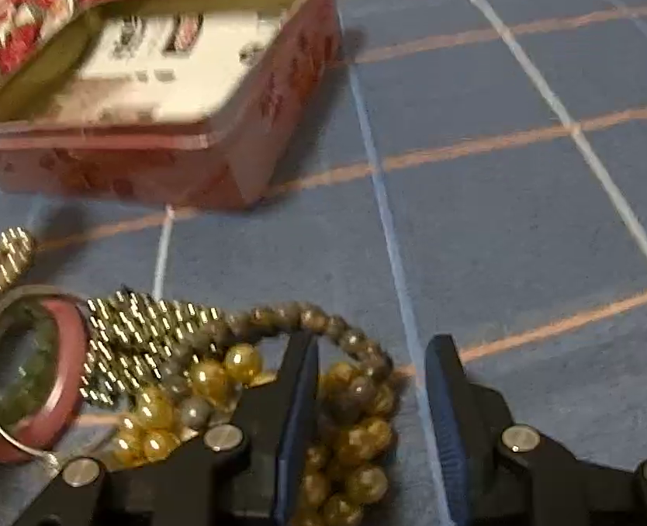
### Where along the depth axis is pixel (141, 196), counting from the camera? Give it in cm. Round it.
20cm.

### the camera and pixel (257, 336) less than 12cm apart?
No.

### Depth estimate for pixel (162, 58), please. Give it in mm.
286mm.

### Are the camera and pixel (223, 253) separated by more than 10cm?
Yes.

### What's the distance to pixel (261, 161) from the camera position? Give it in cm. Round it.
19cm.

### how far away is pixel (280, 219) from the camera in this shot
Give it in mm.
188mm.

